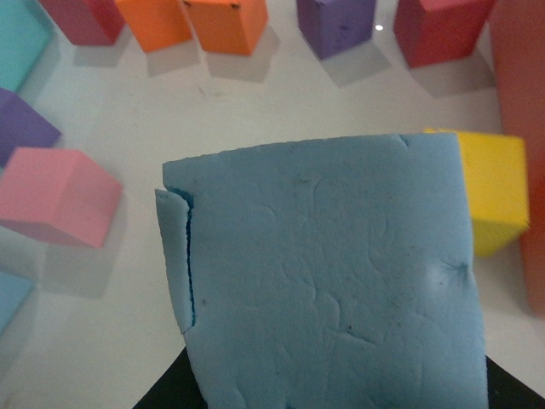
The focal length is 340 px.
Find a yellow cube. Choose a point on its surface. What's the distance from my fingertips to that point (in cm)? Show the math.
Where the fingertips would meet: pixel (299, 284), depth ≈ 10.0 cm
Yellow cube: pixel (490, 192), depth ≈ 19.9 cm
Ahead = object depth - fingertip depth = 19.9 - 10.0 = 9.9 cm
Right of the fingertips ≈ 12.0 cm
Down from the fingertips ≈ -3.2 cm
Distance = √(ahead² + right² + down²) = √(9.9² + 12.0² + (-3.2)²) = 15.9 cm
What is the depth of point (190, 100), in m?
0.36
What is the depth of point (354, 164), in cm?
6.5
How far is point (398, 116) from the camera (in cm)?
31.2
